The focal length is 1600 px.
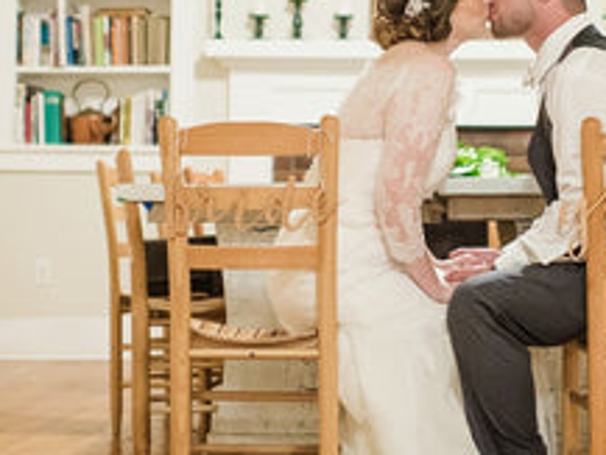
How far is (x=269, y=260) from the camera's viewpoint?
11.1 ft

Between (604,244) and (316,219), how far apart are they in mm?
598

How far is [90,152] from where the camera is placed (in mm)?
7979

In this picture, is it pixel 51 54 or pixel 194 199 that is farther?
pixel 51 54

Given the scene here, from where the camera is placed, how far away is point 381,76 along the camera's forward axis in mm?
3630

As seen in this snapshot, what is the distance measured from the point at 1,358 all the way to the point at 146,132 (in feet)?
4.32

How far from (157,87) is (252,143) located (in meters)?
4.87

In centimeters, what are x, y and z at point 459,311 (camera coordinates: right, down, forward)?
(34, 18, 350)

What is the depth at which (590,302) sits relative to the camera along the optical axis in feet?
10.9

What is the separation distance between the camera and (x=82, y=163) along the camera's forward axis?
26.3 feet

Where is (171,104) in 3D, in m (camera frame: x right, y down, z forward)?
(-0.65, -0.61, 7.95)

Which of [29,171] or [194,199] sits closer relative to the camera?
[194,199]

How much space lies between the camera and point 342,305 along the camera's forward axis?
3574 millimetres

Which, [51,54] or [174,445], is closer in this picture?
[174,445]

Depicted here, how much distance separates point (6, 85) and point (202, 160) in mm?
1315

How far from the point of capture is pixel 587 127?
3.22m

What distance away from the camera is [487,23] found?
3877mm

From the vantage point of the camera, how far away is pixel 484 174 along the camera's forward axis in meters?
4.64

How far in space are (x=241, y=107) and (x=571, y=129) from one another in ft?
14.5

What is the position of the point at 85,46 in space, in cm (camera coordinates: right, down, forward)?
(-110, -91, 805)

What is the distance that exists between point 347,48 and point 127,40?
1.15 metres
